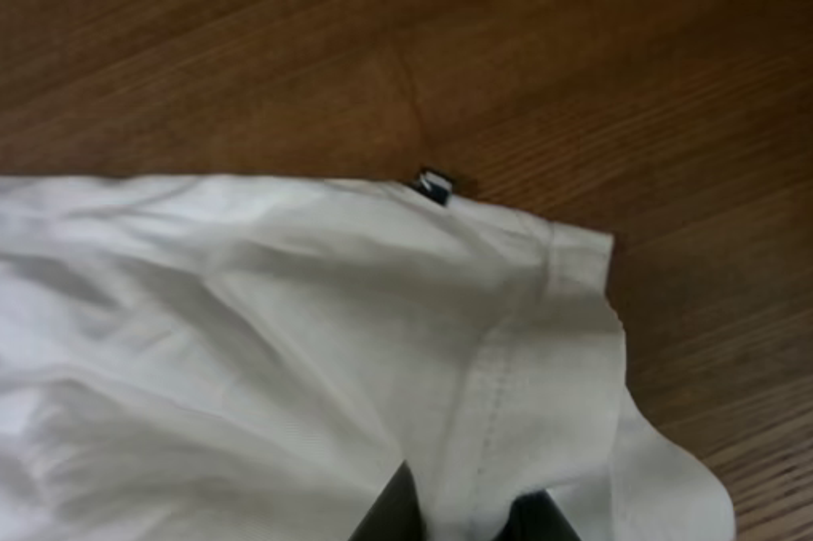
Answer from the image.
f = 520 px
Does the TCP fall short of the garment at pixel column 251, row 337 after 20 cm along its heading? Write 1 for yes and 0 for no.

0

Is the garment found on the right side of the jaws from the camera's view? Write 1 for yes and 0 for no.

0

